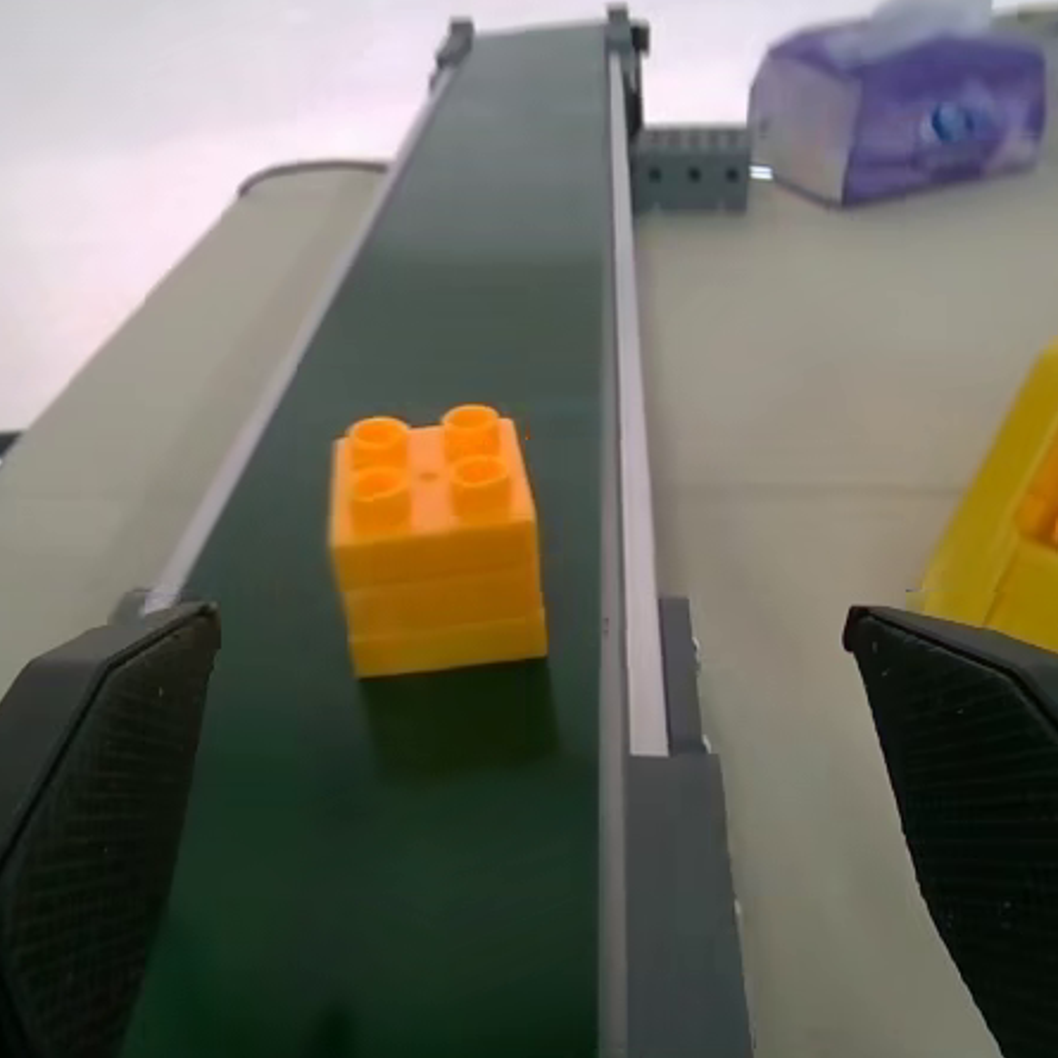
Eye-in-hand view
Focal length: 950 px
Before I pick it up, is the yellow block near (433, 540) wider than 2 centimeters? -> yes
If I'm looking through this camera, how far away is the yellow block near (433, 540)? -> about 14.5 centimeters
